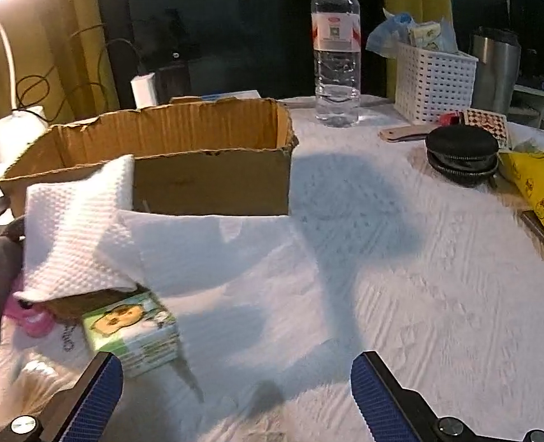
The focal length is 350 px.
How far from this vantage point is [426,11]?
2.702 feet

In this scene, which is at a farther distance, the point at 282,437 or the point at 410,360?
the point at 410,360

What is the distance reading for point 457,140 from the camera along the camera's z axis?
321 millimetres

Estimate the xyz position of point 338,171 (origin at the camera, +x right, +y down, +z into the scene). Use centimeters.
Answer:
(6.8, -5.2, 35.0)

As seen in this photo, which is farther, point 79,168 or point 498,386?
point 79,168

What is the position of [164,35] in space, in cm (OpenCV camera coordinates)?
(-25.7, -48.2, 75.6)

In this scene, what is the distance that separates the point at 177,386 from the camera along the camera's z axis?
0.165 metres

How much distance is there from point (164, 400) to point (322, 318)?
3.88 inches

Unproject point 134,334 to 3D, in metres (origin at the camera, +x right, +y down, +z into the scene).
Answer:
(-0.068, 0.055, 0.154)

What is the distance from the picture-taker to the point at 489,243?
254mm

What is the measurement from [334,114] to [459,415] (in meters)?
0.388

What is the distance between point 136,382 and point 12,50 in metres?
0.635

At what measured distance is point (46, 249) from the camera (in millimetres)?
198

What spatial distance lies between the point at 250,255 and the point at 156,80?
342mm

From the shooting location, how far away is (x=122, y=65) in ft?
2.463

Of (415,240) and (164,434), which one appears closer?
(164,434)

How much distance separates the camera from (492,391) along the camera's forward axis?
15.4cm

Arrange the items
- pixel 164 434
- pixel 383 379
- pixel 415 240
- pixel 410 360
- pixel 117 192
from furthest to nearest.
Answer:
pixel 415 240
pixel 117 192
pixel 410 360
pixel 164 434
pixel 383 379

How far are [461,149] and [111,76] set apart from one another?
665 millimetres

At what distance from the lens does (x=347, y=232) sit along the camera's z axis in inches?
10.60

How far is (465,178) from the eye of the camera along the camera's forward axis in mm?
324

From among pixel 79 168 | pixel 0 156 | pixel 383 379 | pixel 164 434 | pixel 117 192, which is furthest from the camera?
pixel 0 156

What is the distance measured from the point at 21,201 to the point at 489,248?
1.337 feet
